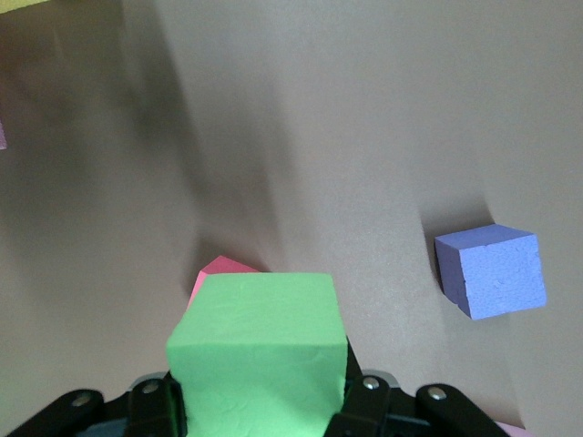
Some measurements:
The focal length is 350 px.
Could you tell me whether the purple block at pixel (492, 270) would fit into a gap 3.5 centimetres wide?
nope
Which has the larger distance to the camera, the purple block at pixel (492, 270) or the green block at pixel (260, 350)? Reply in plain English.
The purple block is more distant.
